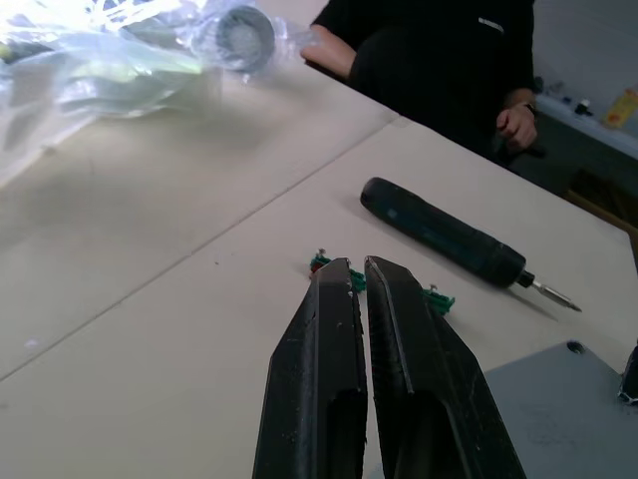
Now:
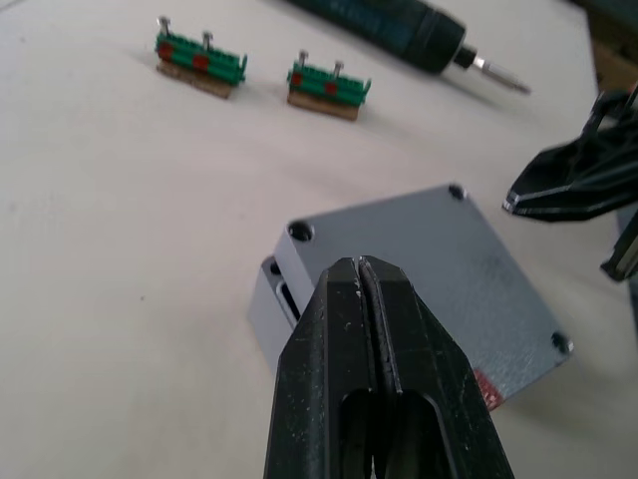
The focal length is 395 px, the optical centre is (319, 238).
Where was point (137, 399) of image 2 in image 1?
out of view
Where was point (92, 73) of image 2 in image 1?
[271, 278]
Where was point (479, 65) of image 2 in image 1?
[538, 286]
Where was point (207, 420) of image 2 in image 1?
out of view
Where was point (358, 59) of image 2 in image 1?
[443, 273]
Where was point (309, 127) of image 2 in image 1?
hidden
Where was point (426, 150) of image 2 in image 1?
[496, 352]
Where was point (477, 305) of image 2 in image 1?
out of view
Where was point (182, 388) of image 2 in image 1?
out of view
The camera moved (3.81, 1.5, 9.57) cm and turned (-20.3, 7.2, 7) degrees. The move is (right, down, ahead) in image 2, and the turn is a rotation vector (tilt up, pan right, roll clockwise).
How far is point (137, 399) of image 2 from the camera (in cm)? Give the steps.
Match in image 1: out of view, so can't triangulate
Estimated depth ~ 13.2 cm
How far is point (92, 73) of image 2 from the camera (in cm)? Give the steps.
Match in image 1: (271, 278)
Lens distortion: small
Without the rotation = (271, 278) rotated by (20.3, -7.2, -7) degrees = (214, 144)
Shift in x = 214 - 92 = 122 px
Pixels from centre = 214 - 319 = -105 px
Depth = (focal length * move right - pixels from centre * move ahead) / shift = (395 * 3.81 - (-105) * 9.57) / 122 = (1504.95 - (-1004.85)) / 122 = 2509.8 / 122 = 20.6 cm
